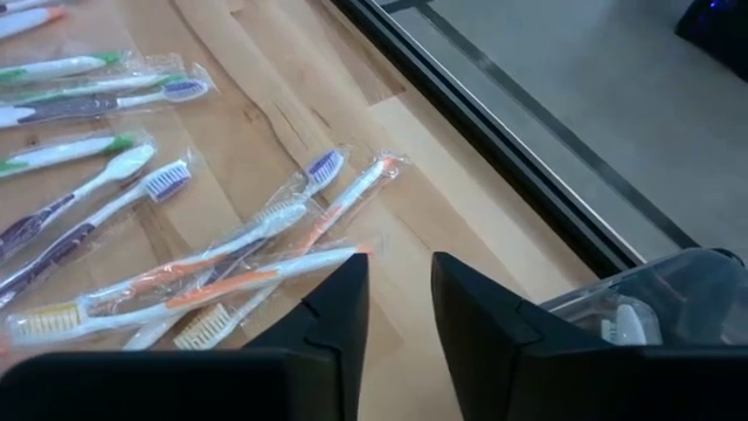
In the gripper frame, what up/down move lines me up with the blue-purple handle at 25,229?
Down by 3.2 centimeters.

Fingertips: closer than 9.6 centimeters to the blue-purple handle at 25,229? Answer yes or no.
No.

